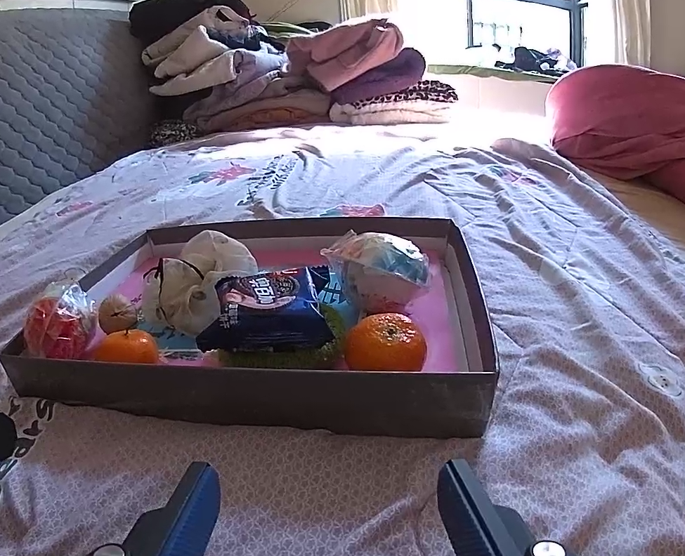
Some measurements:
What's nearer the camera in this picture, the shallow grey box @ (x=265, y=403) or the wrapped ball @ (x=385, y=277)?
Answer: shallow grey box
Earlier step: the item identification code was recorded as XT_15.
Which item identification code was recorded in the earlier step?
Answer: The recorded item identification code was XT_15.
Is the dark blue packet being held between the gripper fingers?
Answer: No, it is not.
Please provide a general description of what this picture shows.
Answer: A shallow box holding orange fruits, a dark blue packet and several wrapped items rests on a patterned bedsheet, with a pile of folded fabrics in the background and two gripper fingers in the foreground.
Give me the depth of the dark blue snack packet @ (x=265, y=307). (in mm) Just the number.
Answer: 209
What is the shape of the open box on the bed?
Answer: Rectangular
